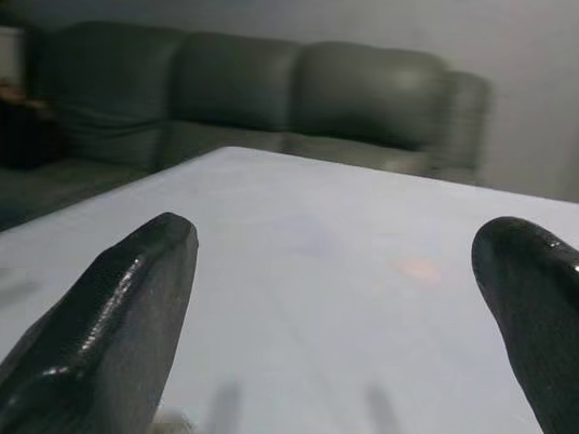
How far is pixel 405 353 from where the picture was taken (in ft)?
0.980

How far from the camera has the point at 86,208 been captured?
1.581 ft

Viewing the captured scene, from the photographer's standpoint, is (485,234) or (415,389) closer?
(485,234)

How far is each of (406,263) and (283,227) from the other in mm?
140

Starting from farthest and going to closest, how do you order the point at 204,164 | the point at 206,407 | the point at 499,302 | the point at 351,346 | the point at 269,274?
1. the point at 204,164
2. the point at 269,274
3. the point at 351,346
4. the point at 206,407
5. the point at 499,302

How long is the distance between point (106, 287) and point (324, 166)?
32.08 inches

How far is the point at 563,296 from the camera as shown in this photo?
70 mm

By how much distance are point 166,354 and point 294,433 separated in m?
0.169

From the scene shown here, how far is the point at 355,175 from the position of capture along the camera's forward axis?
2.774 ft

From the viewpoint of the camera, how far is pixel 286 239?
457 millimetres

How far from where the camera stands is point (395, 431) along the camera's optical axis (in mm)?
236

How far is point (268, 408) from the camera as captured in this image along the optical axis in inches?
9.49

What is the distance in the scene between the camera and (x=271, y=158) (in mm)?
880

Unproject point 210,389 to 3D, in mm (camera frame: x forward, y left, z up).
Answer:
(250, 45, -97)

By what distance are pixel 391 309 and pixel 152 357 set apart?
299mm

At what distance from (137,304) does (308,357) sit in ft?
0.769

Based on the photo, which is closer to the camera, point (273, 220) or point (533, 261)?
point (533, 261)

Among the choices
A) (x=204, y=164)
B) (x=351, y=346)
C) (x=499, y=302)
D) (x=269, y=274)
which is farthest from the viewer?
(x=204, y=164)

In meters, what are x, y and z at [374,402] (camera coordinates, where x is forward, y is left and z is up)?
(0.254, -0.049, -0.108)

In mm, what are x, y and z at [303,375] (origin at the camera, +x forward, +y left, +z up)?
(270, -8, -97)

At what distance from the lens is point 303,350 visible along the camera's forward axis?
292 mm

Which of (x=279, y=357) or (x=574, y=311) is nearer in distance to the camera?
(x=574, y=311)

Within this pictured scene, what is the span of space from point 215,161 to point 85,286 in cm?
78.5
